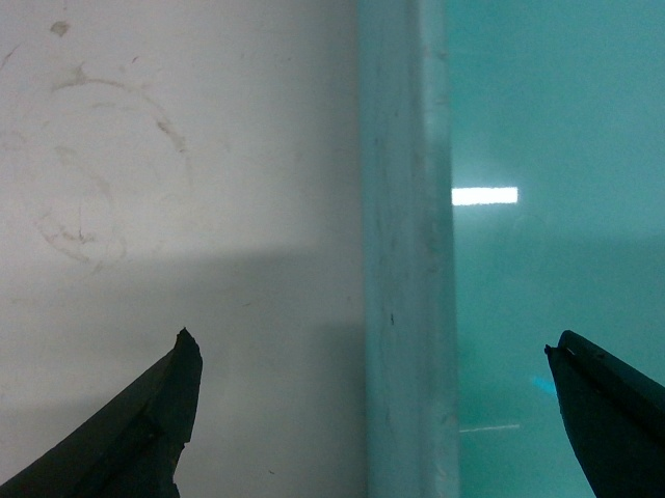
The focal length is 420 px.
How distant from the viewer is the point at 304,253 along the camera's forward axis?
0.479 feet

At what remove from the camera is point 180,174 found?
5.57 inches

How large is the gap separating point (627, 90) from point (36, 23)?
0.683 feet

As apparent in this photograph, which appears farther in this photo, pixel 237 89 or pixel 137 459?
pixel 237 89

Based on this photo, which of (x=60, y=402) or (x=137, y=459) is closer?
(x=137, y=459)

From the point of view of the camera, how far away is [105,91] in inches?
5.47

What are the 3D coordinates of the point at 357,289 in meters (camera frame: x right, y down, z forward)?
(0.005, 0.011, 0.148)

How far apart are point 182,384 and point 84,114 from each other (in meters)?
0.103

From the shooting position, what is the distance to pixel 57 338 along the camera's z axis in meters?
0.137

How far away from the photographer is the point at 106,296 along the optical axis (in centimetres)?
13.8

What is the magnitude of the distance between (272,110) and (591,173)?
11.8 cm

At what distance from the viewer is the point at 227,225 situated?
14.3cm

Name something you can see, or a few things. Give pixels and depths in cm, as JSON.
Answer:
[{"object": "white tabletop", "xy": [157, 206], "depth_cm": 14.0}]

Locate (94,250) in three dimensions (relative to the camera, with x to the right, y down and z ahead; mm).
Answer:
(-82, -3, 138)

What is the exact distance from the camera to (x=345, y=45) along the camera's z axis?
0.489 ft

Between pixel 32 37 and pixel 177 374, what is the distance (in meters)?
0.127

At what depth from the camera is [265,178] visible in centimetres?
14.5
